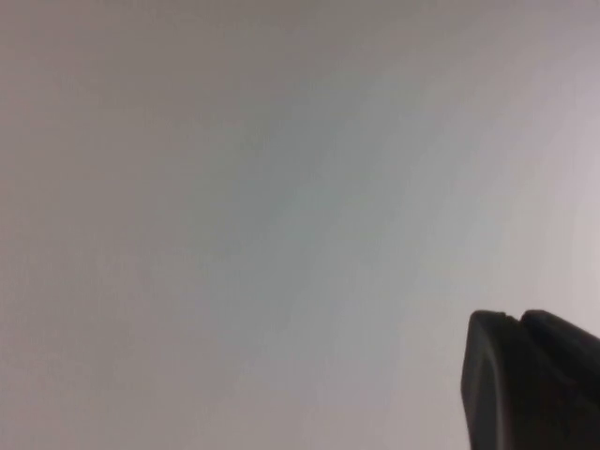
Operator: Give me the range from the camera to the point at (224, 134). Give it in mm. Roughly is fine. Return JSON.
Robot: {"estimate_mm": 442}
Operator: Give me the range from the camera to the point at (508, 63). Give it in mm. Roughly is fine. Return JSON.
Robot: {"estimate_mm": 498}
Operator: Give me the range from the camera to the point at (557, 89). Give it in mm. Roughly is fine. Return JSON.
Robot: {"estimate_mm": 504}
